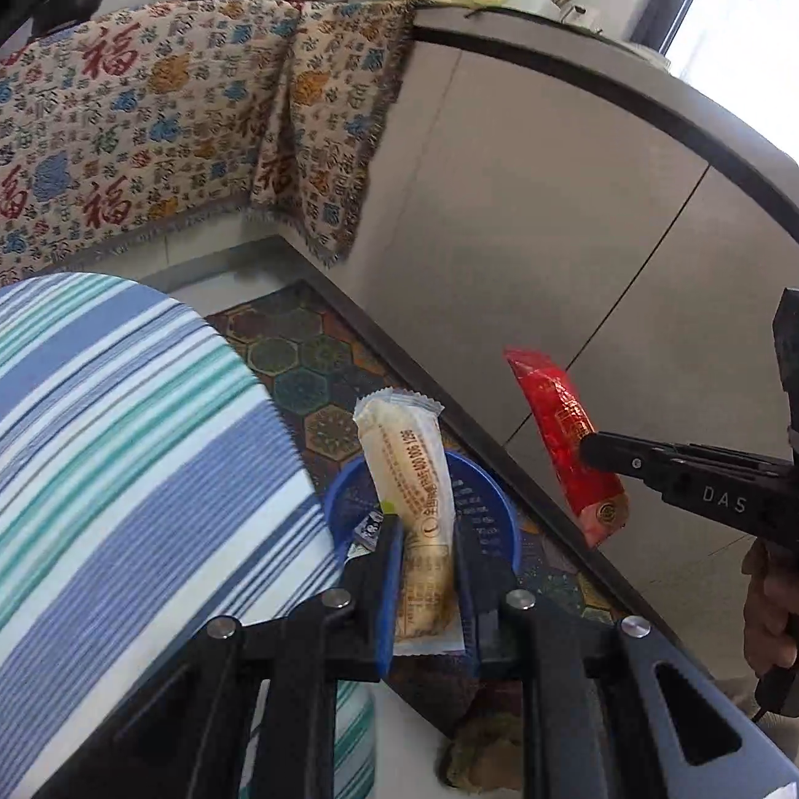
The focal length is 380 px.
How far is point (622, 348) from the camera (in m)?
0.477
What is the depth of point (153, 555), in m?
0.151
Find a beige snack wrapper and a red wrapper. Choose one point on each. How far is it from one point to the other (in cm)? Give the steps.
Beige snack wrapper: pixel (412, 486), depth ≈ 12.6 cm
Red wrapper: pixel (568, 431), depth ≈ 20.2 cm
Gap across the image ≈ 8.7 cm
Depth gap = 20.2 - 12.6 = 7.6 cm
Total distance = sqrt(gap across the image^2 + depth gap^2) = sqrt(8.7^2 + 7.6^2) = 11.6 cm
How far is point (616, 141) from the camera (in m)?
0.331
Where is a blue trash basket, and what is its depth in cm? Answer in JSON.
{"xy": [495, 492], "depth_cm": 49.4}
